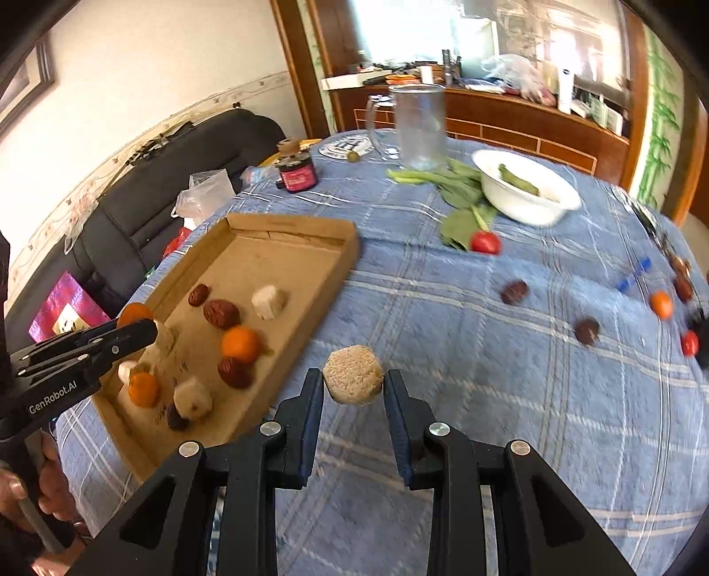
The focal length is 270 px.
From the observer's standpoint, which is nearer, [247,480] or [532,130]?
[247,480]

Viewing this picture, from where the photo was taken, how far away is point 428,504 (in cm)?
13.5

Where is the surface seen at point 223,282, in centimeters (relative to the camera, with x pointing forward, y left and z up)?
(30.0, 15.2, 2.7)

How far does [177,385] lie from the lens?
0.218m

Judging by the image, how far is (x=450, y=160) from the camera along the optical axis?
0.363 metres

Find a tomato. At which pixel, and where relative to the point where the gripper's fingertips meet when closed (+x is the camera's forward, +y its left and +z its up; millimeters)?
[485, 243], offset (110, -132, 98)

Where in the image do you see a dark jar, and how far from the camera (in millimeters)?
[297, 174], 386 millimeters

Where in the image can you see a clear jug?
(419,126)

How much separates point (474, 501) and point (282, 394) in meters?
0.180

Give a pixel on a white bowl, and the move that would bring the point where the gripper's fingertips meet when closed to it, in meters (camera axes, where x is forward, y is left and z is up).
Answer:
[525, 193], offset (0.100, -0.186, 0.156)

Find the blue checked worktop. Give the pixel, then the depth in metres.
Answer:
[510, 399], 0.167 metres

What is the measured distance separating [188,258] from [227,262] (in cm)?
5.4

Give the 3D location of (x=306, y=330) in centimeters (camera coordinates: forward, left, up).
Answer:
(21.7, 3.5, -2.0)

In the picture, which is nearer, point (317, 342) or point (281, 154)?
point (317, 342)

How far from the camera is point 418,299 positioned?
23.8 cm

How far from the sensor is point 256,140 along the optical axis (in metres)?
1.057

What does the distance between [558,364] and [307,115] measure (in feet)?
5.004

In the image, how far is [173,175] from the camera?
0.850 meters

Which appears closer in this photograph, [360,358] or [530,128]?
[360,358]

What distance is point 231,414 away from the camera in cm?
19.4

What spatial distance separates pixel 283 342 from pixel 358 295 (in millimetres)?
91

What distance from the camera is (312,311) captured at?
217mm
